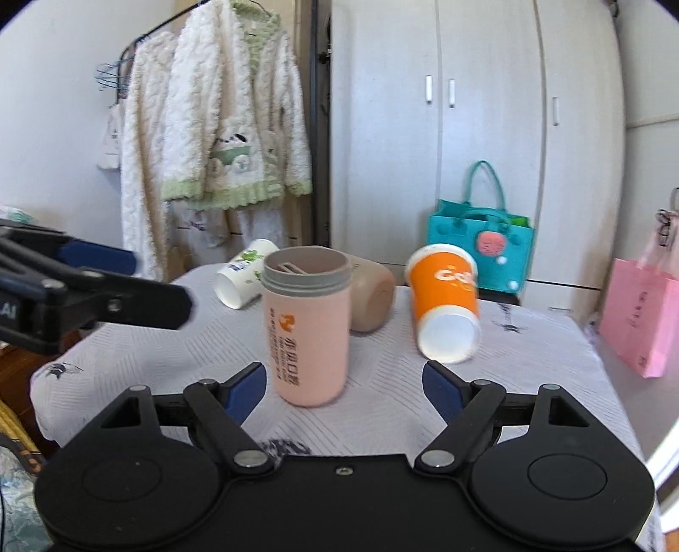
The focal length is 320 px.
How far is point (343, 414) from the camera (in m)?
0.23
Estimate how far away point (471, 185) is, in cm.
89.2
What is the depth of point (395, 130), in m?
0.89
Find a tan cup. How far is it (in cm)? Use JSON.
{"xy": [371, 299], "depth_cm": 31.2}
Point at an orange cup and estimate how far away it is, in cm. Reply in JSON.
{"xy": [446, 305], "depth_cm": 27.8}
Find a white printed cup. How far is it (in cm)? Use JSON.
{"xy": [244, 277], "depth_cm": 36.7}
